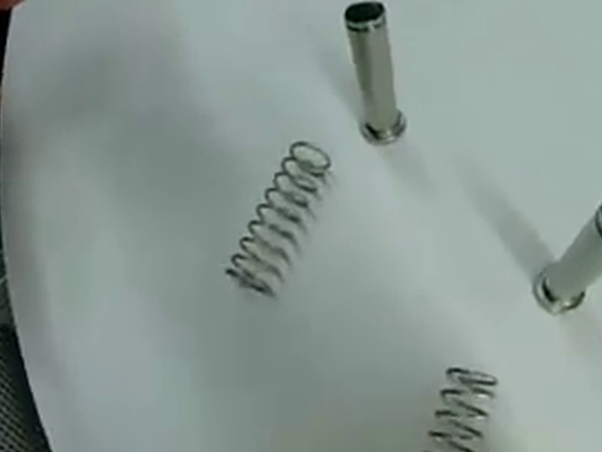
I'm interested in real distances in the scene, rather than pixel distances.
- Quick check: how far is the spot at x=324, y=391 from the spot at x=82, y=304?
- 107 mm
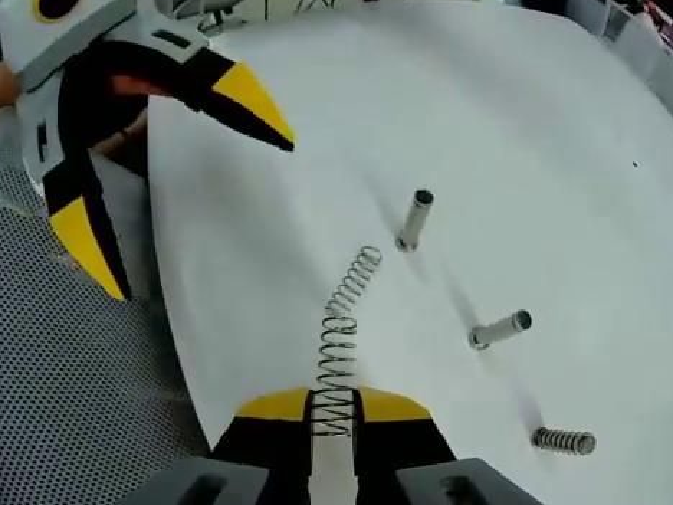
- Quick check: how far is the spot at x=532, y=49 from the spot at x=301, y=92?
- 456 mm
